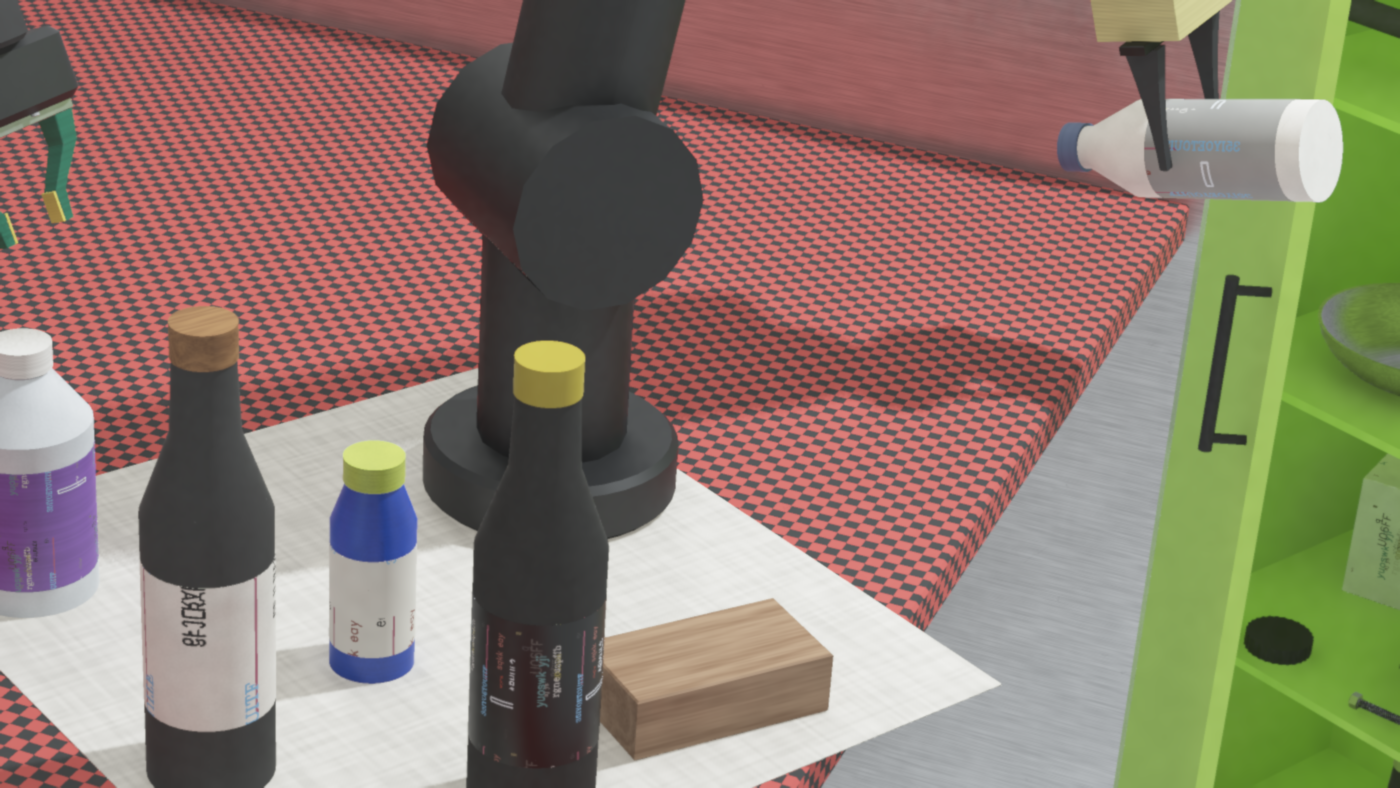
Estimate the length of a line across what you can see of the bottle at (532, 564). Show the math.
Real span ≈ 5.8 cm
Endpoints: (473, 563), (607, 567)
Span in the image = √((607 − 473)² + (567 − 563)²) = 134 px
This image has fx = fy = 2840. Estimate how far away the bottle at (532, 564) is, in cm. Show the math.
Distance from the camera = focal length × real span ÷ span in the image = 2840 × 5.8 ÷ 134 = 122.9 cm
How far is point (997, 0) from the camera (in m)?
2.00
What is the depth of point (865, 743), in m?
2.30
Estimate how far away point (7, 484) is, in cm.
139.3
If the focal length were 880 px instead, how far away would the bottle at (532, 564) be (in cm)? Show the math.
Distance from the camera = focal length × real span ÷ span in the image = 880 × 5.8 ÷ 134 = 38.1 cm
